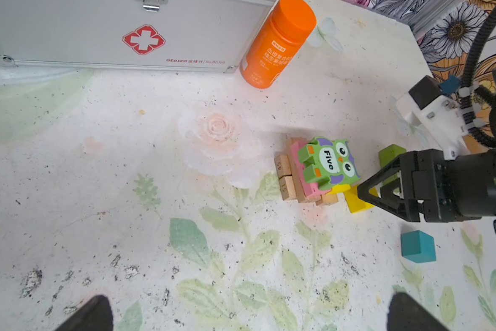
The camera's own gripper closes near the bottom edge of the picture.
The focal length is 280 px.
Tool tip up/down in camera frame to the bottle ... Up
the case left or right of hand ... Left
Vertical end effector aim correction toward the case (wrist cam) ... Up
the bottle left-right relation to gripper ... Right
